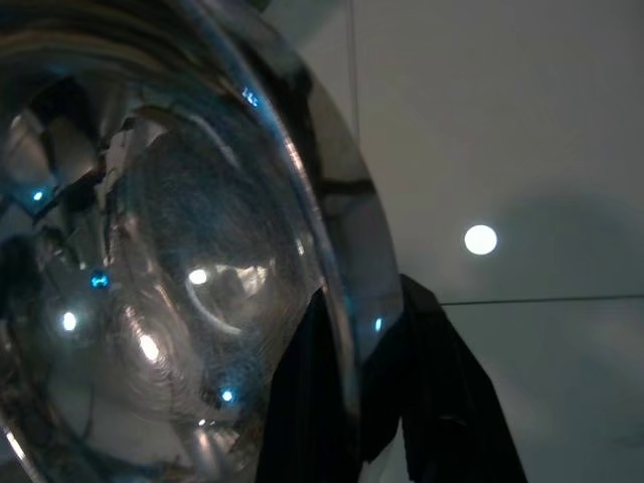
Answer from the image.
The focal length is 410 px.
The distance between the camera and the bowl located at (152,253) comes out to 14.4 centimeters.
The estimated depth of the point at (504,436) from the camera is 6.5 centimeters.
From where the picture was taken, the point at (100,364) is about 16.4 centimeters away.
The point at (250,194) has a depth from the camera of 11.9 centimeters.
The estimated depth of the point at (117,346) from the camera is 15.9 centimeters.
